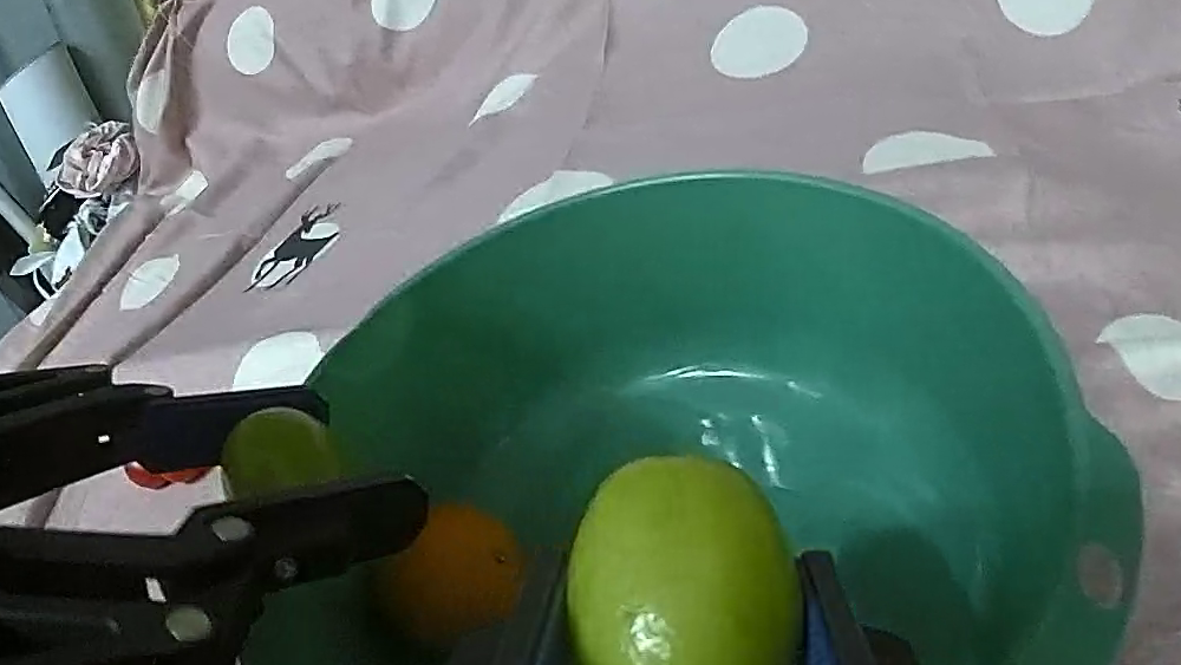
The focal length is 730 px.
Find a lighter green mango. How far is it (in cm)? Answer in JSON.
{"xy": [682, 624], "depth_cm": 9.5}
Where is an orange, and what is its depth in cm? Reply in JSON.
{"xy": [451, 571], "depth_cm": 18.7}
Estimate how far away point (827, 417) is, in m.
0.235
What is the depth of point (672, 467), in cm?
11.3
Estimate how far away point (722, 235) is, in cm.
23.3
